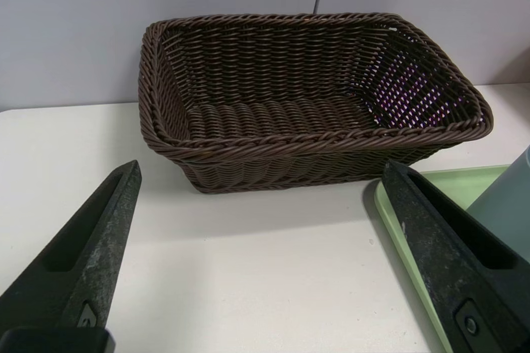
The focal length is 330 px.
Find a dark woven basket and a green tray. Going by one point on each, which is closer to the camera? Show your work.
Dark woven basket: at (290, 98), depth ≈ 41.2 cm
Green tray: at (464, 182), depth ≈ 34.4 cm
Comparison: 34.4 < 41.2
Closer: green tray
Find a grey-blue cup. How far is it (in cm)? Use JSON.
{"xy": [514, 209], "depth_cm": 23.8}
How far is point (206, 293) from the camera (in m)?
0.266
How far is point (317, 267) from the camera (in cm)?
28.3
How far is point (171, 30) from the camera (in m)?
0.338
